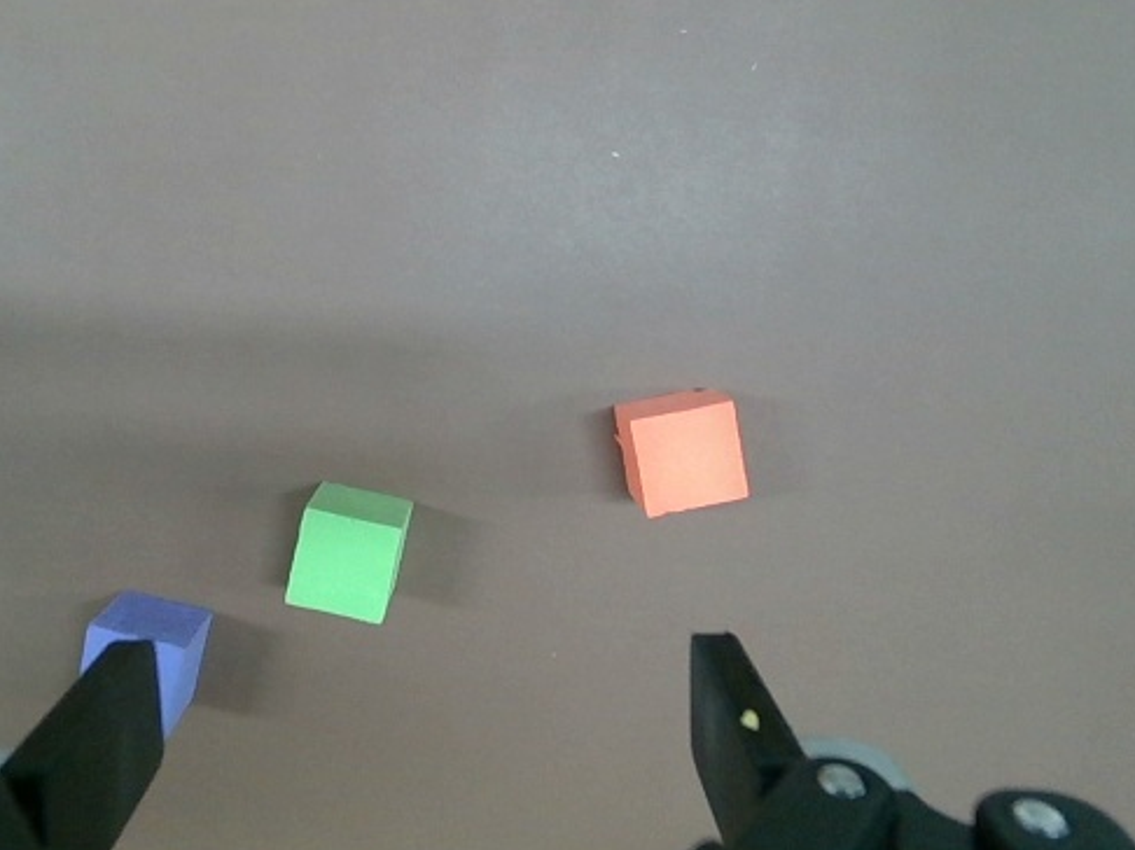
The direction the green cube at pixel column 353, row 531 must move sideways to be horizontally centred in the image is right.
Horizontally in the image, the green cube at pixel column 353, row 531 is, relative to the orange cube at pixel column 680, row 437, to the left.
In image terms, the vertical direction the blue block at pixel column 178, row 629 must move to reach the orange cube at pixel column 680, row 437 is up.
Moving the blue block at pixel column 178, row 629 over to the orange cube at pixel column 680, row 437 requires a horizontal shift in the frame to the right.
